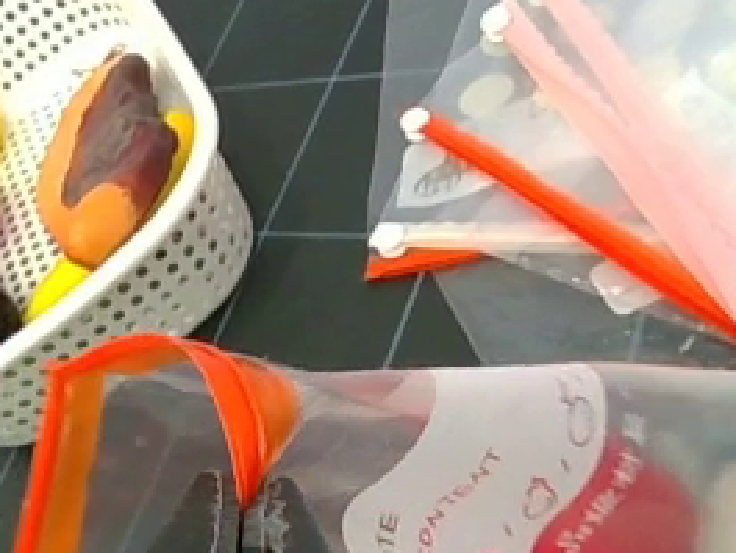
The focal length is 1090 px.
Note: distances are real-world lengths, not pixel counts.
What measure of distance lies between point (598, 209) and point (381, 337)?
0.365 feet

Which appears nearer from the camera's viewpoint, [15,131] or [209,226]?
[209,226]

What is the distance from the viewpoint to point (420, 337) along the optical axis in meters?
0.50

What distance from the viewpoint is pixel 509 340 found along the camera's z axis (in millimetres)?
476

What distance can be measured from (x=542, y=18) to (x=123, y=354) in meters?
0.45

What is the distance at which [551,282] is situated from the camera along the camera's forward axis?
483mm

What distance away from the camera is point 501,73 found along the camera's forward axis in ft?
1.86

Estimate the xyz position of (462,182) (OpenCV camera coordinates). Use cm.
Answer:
(4.4, -4.4, 53.7)

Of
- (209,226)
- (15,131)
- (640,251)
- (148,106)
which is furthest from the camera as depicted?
(15,131)

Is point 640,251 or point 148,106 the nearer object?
point 640,251

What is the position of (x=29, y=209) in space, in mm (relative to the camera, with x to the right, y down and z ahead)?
(-217, -43, 687)

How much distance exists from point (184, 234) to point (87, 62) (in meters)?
0.29

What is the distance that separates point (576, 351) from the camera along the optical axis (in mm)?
457

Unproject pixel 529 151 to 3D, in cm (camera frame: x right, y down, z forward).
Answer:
(7.4, -5.7, 52.7)

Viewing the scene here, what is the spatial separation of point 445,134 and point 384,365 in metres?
0.12

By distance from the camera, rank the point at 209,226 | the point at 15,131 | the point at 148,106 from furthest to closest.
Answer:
the point at 15,131 > the point at 148,106 > the point at 209,226

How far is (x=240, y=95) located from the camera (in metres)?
0.67

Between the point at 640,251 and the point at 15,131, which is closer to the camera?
the point at 640,251

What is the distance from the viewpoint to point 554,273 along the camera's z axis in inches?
18.86

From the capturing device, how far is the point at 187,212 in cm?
49.4

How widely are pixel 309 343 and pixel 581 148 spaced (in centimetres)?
15.4

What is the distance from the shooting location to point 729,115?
1.606 feet

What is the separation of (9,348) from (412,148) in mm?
225
